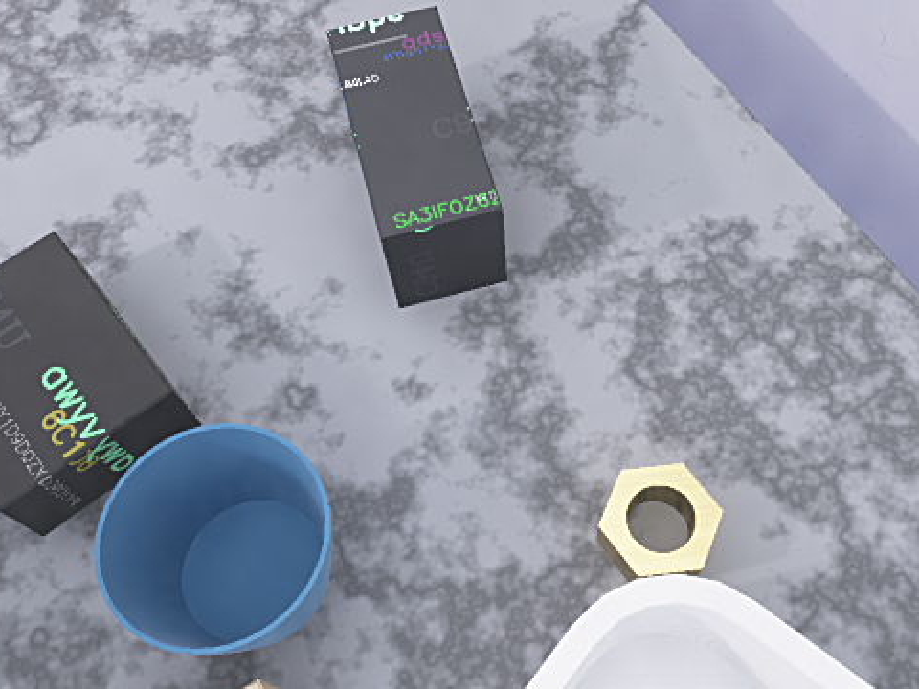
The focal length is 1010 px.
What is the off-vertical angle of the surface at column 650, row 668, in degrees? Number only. 90
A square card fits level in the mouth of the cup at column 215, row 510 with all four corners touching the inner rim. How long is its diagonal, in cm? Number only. 6
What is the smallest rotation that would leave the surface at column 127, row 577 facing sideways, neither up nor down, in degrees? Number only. 10
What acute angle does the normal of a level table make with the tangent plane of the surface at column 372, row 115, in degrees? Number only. 90
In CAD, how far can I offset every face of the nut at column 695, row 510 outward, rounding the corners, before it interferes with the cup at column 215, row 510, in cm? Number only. 8
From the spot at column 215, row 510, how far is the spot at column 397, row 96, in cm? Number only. 14
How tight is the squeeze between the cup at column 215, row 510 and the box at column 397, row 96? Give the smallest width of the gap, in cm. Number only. 7
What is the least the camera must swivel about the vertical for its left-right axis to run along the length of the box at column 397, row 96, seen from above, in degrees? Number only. 76
